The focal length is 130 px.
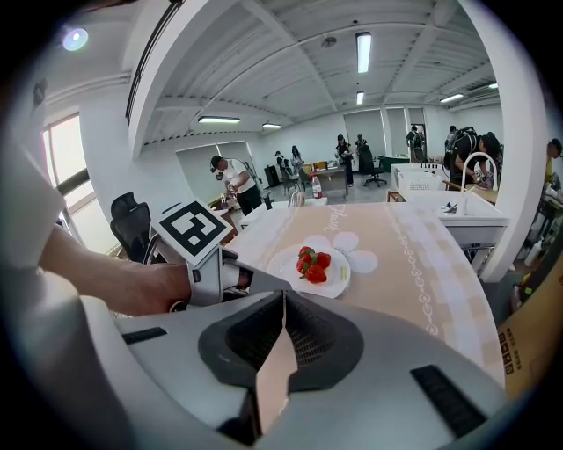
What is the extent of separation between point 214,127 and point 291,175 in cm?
294.1

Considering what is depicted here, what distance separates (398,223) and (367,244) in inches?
4.80

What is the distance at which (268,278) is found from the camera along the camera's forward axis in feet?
0.539

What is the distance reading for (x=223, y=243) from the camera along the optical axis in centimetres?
176.0

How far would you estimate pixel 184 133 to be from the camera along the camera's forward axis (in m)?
2.655

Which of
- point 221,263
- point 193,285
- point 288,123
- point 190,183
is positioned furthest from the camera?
point 288,123

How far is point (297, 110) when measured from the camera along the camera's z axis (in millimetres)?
3603

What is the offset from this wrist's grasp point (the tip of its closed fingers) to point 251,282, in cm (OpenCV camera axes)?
(-3.2, 1.5, 4.3)

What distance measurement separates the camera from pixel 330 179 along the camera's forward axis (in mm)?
2913

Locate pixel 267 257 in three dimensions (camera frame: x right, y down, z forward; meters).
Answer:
(-0.039, 0.078, 0.319)

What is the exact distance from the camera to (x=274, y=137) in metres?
5.051

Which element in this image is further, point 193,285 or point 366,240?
point 366,240

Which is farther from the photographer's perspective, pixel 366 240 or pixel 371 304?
pixel 366 240

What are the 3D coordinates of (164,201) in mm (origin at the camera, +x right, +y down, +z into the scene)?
(-3099, -641, 2757)

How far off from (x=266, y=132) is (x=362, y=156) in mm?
3935

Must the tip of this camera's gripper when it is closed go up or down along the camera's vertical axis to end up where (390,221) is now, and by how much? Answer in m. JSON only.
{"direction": "up", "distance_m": 0.067}

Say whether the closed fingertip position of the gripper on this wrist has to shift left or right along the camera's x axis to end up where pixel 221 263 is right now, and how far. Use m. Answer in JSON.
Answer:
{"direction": "left", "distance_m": 0.055}

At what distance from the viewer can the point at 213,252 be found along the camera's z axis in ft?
0.394

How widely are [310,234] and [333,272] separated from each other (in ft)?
0.467

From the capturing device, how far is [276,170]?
506.8cm

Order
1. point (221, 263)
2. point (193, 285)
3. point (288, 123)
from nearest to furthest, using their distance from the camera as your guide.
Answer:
point (193, 285) → point (221, 263) → point (288, 123)

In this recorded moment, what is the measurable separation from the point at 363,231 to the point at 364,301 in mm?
183

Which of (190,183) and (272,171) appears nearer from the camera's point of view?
(190,183)

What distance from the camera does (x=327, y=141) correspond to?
4.391m

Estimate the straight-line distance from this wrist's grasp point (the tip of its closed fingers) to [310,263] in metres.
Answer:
0.130

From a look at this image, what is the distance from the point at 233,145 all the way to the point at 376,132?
17.536ft

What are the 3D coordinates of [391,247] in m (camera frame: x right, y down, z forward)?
(0.220, 0.044, 0.227)
